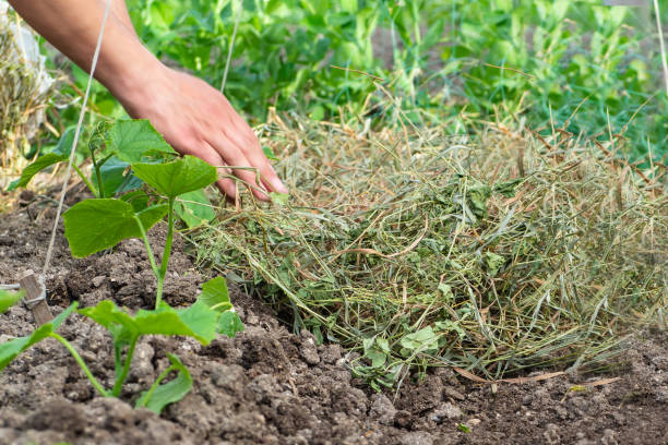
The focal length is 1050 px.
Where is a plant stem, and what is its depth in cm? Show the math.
Position in the image: (166, 252)
Edge pixels: (156, 308), (173, 197)
Size in the image = √((173 - 156)² + (308 - 197)²) = 112 px
Physical size ≈ 11.3 cm
Depth = focal length · physical size / size in the image = 1050 · 11.3 / 112 = 105.9 cm
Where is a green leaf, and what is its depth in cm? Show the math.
Position in the image: (157, 321)
Edge pixels: (79, 311), (215, 324)
Size in the image = √((215 - 79)² + (324 - 311)²) = 137 px
Physical size ≈ 12.1 cm
Depth = focal length · physical size / size in the image = 1050 · 12.1 / 137 = 92.7 cm
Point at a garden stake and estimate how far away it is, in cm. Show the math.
Position in the image: (36, 298)
Edge pixels: (27, 272), (44, 323)
Size in the image = √((44 - 27)² + (323 - 272)²) = 54 px
Physical size ≈ 5.5 cm
Depth = focal length · physical size / size in the image = 1050 · 5.5 / 54 = 106.9 cm
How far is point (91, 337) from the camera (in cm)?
106.1
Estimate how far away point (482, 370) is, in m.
1.184
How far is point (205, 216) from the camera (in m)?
1.339
